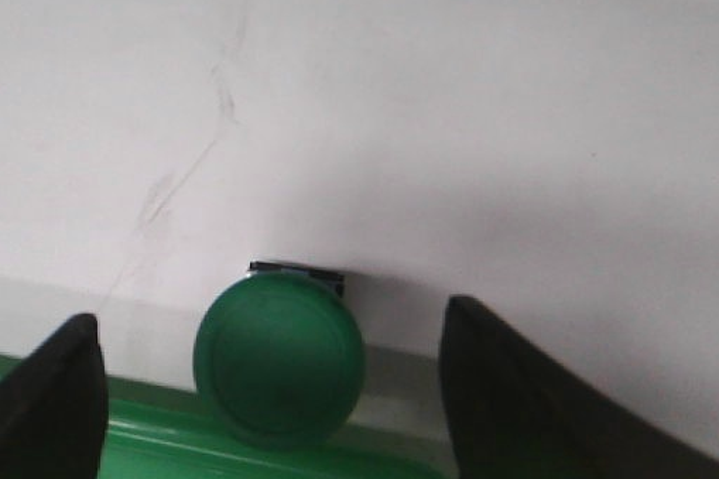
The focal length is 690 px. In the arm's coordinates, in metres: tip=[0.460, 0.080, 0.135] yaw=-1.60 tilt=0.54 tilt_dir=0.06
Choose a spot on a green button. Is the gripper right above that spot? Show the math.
Green button: pixel (277, 346)
Where the gripper would land: (291, 344)
Offset right in the picture ~ -0.003 m
Offset up in the picture ~ 0.000 m
Picture right, in the arm's axes = (cos(yaw), sin(yaw)) = (cos(-1.60), sin(-1.60)) = (-0.029, -1.000)
Picture up, in the arm's axes = (-sin(yaw), cos(yaw)) = (1.000, -0.029)
Move = offset right * picture right + offset up * picture up = -0.003 * (-0.029, -1.000) + 0.000 * (1.000, -0.029) = (0.000, 0.003) m
Goal = tip + move = (0.460, 0.080) + (0.000, 0.003) = (0.460, 0.083) m
Length of the move = sqrt(0.000**2 + 0.003**2) = 0.003 m
Lined up (within 0.02 m)? 0.003 < 0.02, so yes
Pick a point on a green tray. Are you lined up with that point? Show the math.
Green tray: pixel (171, 466)
Where the gripper would land: (291, 344)
Offset right in the picture ~ -0.043 m
Offset up in the picture ~ -0.042 m
Picture right, in the arm's axes = (cos(yaw), sin(yaw)) = (cos(-1.60), sin(-1.60)) = (-0.029, -1.000)
Picture up, in the arm's axes = (-sin(yaw), cos(yaw)) = (1.000, -0.029)
Move = offset right * picture right + offset up * picture up = -0.043 * (-0.029, -1.000) + (-0.042) * (1.000, -0.029) = (-0.041, 0.044) m
Goal = tip + move = (0.460, 0.080) + (-0.041, 0.044) = (0.419, 0.124) m
Length of the move = sqrt((-0.041)**2 + 0.044**2) = 0.060 m
Lined up (within 0.02 m)? 0.060 >= 0.02, so no
